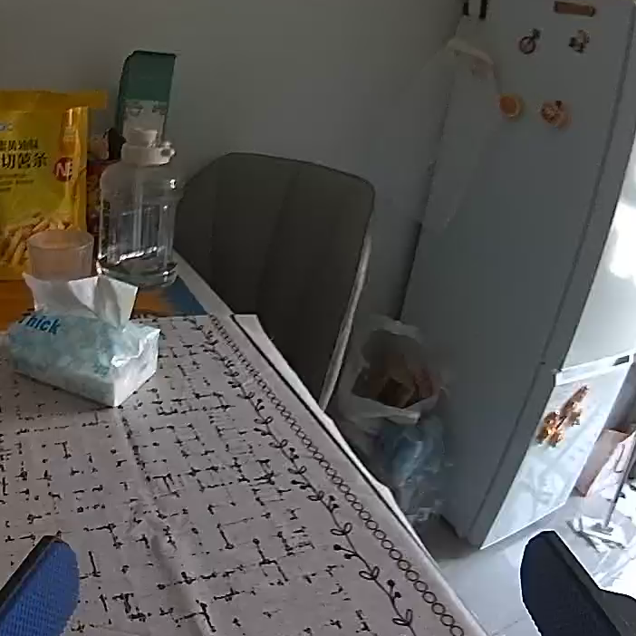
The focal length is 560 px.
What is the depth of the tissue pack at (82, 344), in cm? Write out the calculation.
Real size ~ 12.1 cm
Edge pixels: (65, 390), (108, 276)
Apparent size = sqrt((108 - 65)**2 + (390 - 276)**2) = 122 px
Distance = focal length * real size / apparent size = 560 * 12.1 / 122 = 55.5 cm
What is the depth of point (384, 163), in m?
1.305
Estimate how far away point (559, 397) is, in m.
1.214
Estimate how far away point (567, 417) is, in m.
1.287
